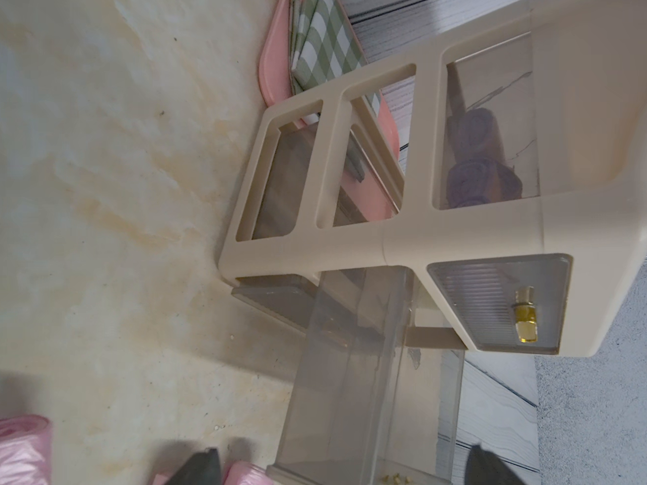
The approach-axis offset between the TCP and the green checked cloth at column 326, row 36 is 0.394 m.
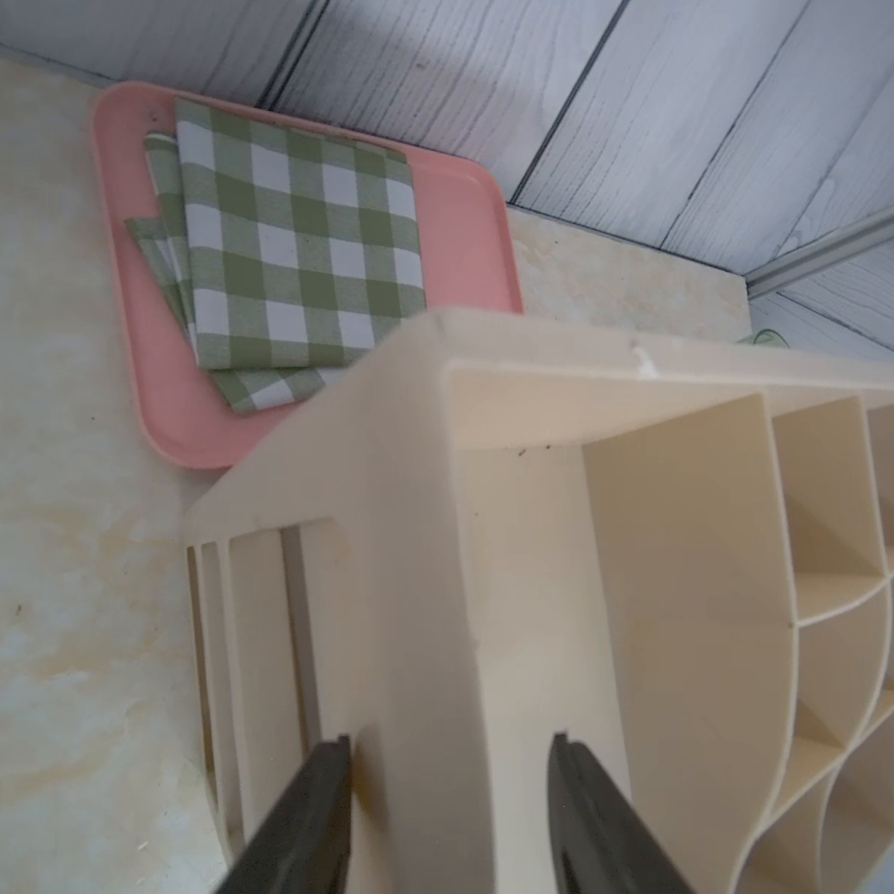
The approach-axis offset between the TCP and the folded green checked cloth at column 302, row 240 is 0.299 m.
